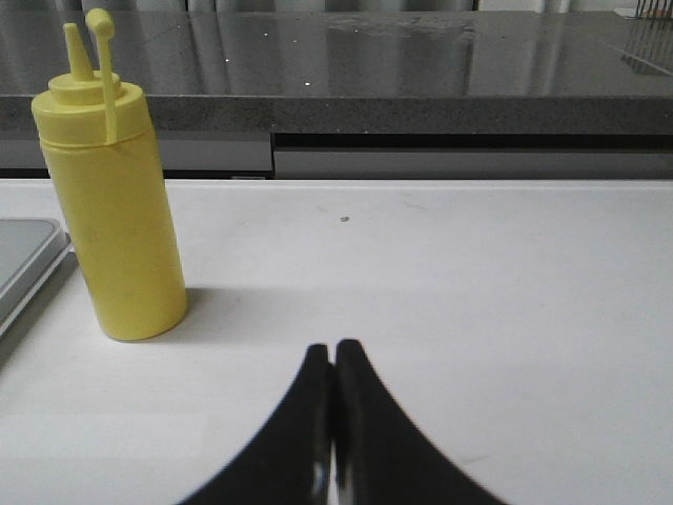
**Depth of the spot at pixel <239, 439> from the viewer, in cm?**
29

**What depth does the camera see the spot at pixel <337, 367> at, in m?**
0.10

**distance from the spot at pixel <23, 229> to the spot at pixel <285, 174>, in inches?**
11

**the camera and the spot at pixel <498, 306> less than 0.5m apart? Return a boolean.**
true

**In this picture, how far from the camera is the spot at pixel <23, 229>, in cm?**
42

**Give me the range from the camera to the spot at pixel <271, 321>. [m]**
0.38

